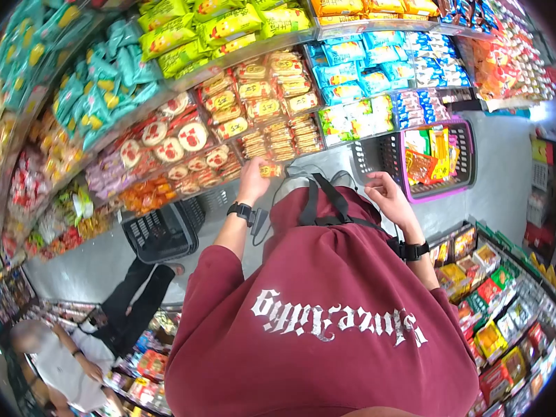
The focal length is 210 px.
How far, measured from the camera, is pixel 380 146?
113.1 centimetres

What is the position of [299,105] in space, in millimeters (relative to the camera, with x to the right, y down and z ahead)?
(54, -251, 474)

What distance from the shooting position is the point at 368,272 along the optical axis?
303mm

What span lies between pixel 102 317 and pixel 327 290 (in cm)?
127.1

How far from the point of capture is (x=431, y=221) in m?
1.311

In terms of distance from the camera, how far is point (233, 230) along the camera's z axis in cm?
47.1

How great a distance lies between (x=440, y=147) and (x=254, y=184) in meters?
0.999

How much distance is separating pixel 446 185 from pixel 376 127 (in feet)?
2.017

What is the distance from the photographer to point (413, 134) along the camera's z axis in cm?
88.0

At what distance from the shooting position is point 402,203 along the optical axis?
1.326ft

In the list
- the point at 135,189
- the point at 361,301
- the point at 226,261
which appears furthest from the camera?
the point at 135,189

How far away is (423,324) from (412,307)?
0.036 metres

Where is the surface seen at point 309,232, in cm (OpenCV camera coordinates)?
(6.1, 4.6, 40.4)

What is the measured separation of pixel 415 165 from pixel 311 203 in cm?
83.3

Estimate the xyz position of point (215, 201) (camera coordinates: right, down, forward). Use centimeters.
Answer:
(-45.6, -5.4, 151.1)

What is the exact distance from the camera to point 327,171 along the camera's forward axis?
1338mm

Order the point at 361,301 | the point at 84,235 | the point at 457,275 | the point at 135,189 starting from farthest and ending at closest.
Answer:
the point at 457,275
the point at 84,235
the point at 135,189
the point at 361,301

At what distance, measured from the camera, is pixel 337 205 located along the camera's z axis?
482 mm

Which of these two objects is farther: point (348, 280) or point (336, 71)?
point (336, 71)

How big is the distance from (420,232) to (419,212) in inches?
48.19

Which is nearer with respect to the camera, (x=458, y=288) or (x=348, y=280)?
(x=348, y=280)

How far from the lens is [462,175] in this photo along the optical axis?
0.849 m
